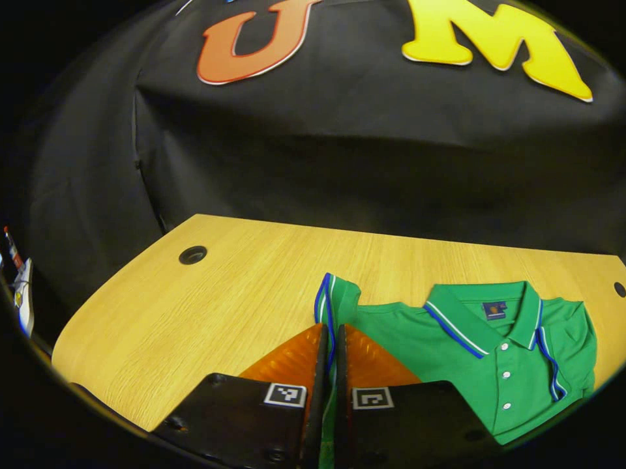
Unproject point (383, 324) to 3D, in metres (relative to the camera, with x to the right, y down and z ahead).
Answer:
(0.074, 0.110, 0.194)

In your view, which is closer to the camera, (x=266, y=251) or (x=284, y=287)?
(x=284, y=287)

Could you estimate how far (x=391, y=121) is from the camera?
0.231 meters

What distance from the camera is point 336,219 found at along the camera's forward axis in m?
0.373

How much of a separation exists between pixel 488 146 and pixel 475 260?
0.204 meters

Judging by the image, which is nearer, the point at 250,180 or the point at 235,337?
the point at 235,337

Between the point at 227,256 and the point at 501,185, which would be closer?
the point at 501,185

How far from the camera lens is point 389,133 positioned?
24.2 cm

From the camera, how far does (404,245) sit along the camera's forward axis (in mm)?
313

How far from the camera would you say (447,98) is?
175mm

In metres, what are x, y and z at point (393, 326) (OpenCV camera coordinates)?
(0.083, 0.112, 0.189)

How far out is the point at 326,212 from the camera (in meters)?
0.373

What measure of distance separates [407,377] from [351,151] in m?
0.307

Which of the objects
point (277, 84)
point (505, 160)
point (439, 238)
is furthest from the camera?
point (439, 238)

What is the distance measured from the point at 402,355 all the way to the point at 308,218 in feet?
1.007

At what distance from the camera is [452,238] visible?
0.301 m

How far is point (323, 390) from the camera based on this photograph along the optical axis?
0.064 meters

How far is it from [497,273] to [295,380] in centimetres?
32.0

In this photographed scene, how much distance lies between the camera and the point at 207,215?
0.492m

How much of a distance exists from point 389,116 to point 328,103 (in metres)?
0.093

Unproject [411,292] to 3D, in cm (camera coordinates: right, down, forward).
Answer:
(12.1, 8.2, 22.6)

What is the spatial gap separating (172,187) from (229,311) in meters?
0.429

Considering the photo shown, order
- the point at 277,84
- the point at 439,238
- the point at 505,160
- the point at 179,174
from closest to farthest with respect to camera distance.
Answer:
the point at 505,160 → the point at 277,84 → the point at 439,238 → the point at 179,174
